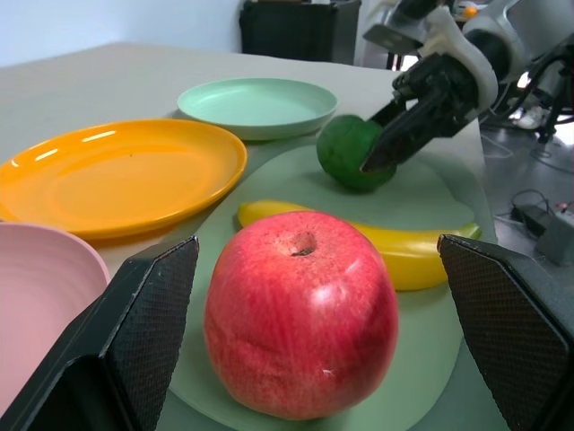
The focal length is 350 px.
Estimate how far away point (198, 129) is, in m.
0.341
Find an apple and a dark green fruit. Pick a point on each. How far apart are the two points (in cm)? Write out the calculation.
Apple: pixel (301, 319), depth ≈ 10.0 cm
Dark green fruit: pixel (345, 141), depth ≈ 25.2 cm
Gap across the image ≈ 9.2 cm
Depth gap = 25.2 - 10.0 = 15.2 cm
Straight-line distance = √(gap across the image² + depth gap²) = √(9.2² + 15.2²) = 17.8 cm
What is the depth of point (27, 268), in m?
0.189
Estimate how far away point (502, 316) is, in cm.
7.1
